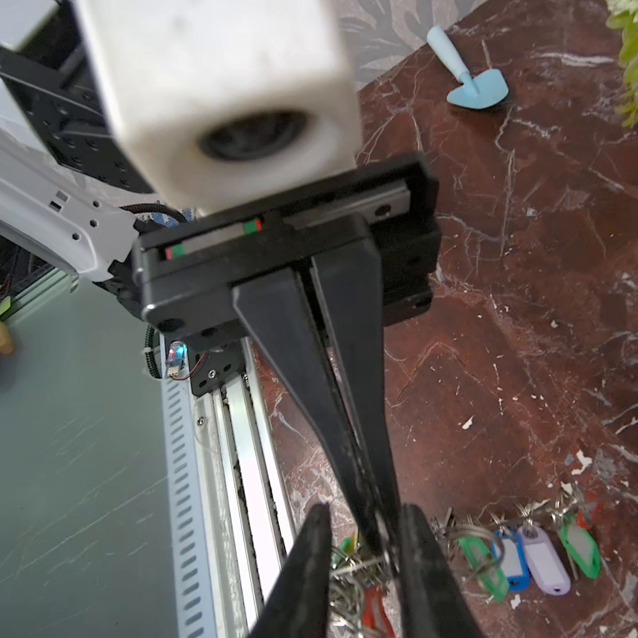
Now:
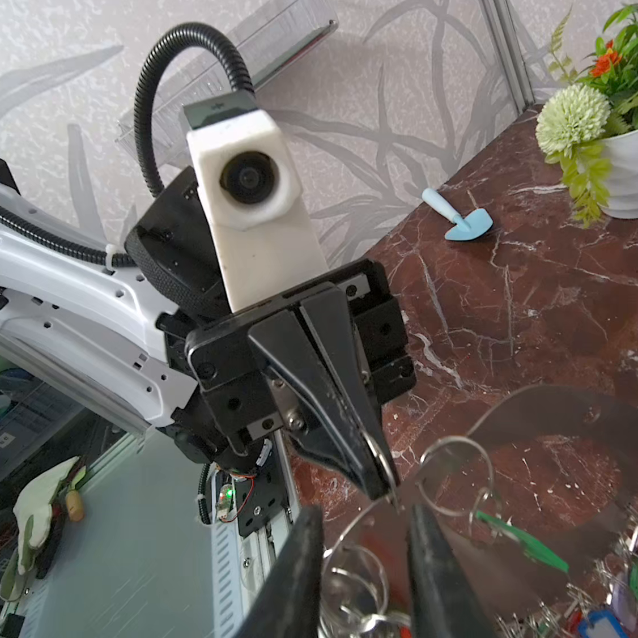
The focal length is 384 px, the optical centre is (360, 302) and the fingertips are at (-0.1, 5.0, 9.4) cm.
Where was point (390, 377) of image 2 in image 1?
[403, 309]
